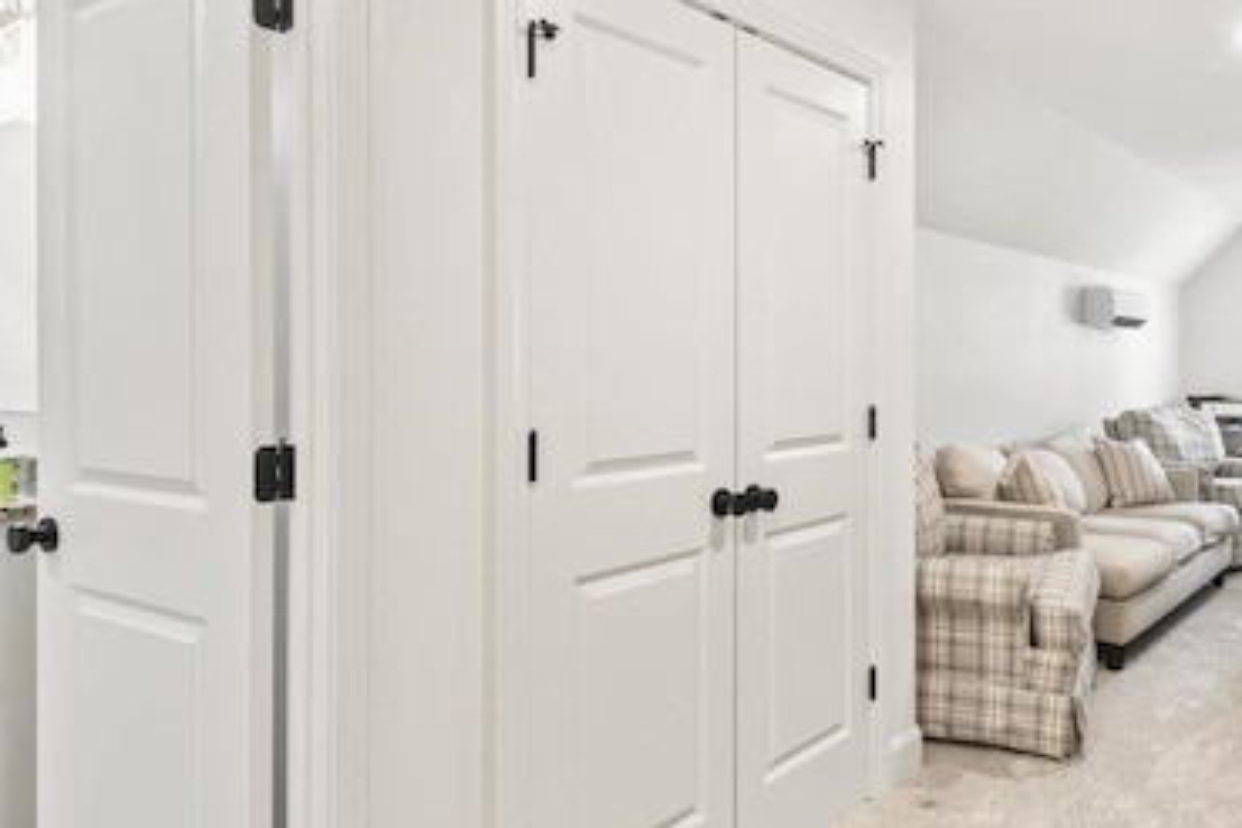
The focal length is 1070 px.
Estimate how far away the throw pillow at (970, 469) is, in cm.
471.5
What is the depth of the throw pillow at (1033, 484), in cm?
473.4
